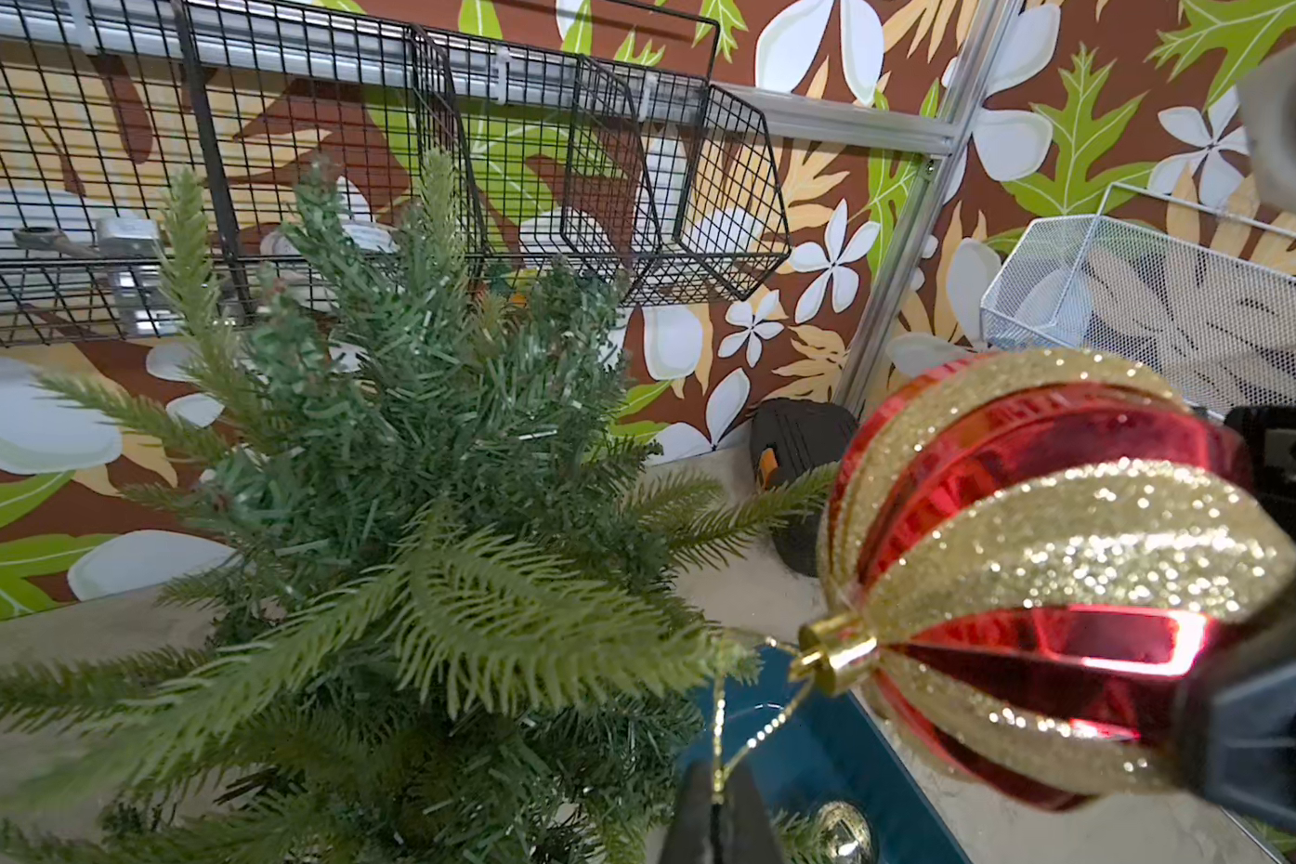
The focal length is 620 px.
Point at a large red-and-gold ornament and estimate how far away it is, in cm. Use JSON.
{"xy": [1052, 545], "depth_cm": 8.5}
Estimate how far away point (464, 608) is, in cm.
14.9
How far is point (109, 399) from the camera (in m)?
0.170
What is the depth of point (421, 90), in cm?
40.1
